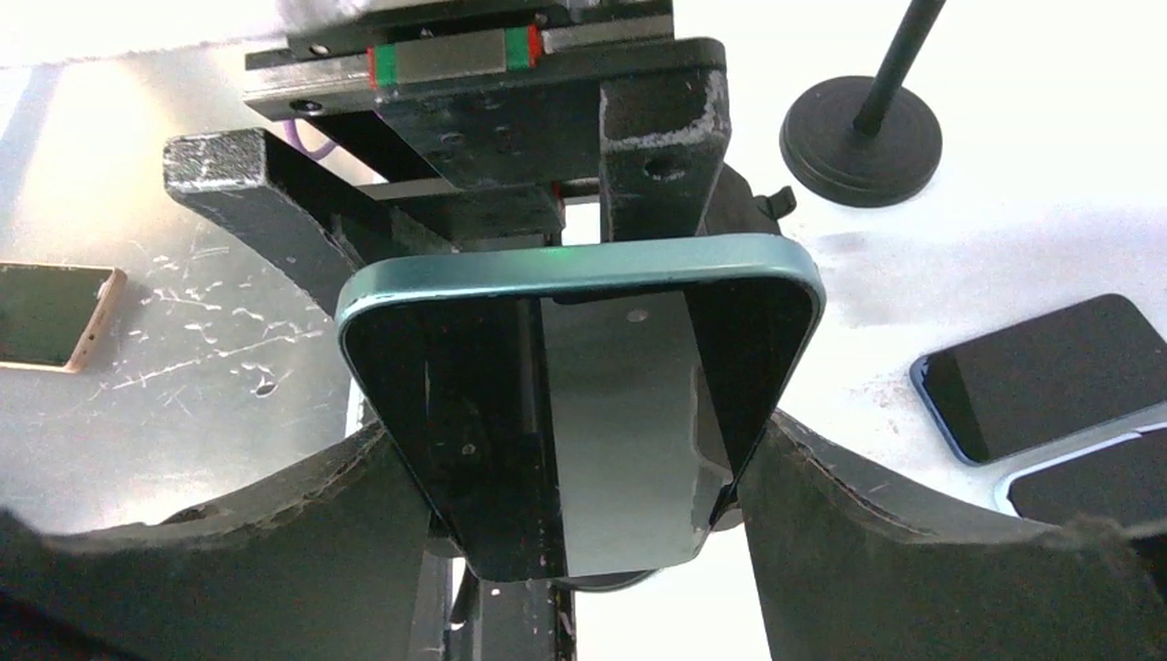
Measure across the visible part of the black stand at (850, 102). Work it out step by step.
Actual size ≈ 9.3 cm
Opposite edges: (796, 102), (925, 104)
Size in the image = √((925 − 796)² + (104 − 102)²) = 129 px
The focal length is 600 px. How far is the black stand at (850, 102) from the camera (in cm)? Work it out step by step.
Distance = focal length × actual size / size in the image = 600 × 9.3 / 129 = 43.3 cm
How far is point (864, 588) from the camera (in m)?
0.074
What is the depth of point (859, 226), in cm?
41.1
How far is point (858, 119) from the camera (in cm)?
41.8
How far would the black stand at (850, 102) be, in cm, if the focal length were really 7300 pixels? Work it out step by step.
Distance = focal length × actual size / size in the image = 7300 × 9.3 / 129 = 526.3 cm
